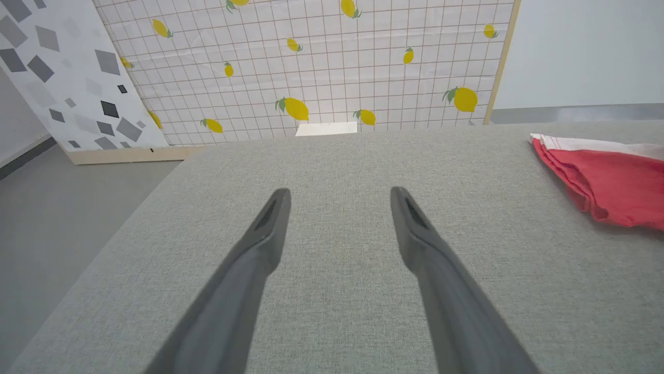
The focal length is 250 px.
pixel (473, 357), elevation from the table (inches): 5.6
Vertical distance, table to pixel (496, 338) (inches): 5.6
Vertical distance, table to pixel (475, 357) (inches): 5.6
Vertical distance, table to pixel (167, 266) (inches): 0.0
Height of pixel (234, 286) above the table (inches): 5.8
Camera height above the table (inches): 8.1
